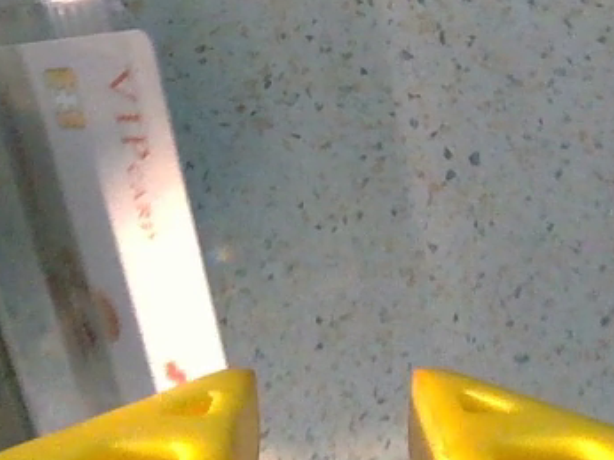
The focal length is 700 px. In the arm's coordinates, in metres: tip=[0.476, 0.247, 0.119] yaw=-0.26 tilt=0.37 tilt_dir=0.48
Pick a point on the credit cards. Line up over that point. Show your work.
Credit cards: at (135, 201)
Spot straight below the gripper: (227, 197)
Error right in the picture ≈ -0.024 m
Error up in the picture ≈ 0.019 m
Picture right, in the arm's axes = (cos(yaw), sin(yaw)) = (cos(-0.26), sin(-0.26)) = (0.966, -0.257)
Picture up, in the arm's axes = (-sin(yaw), cos(yaw)) = (0.257, 0.966)
Move = error right · picture right + error up · picture up = -0.024 · (0.966, -0.257) + 0.019 · (0.257, 0.966) = (-0.018, 0.025) m
New position = tip + move = (0.476, 0.247) + (-0.018, 0.025) = (0.458, 0.272) m
Length of the move = √((-0.018)² + 0.025²) = 0.031 m
Lined up before the move (within 0.02 m)? 0.031 ≥ 0.02, so no
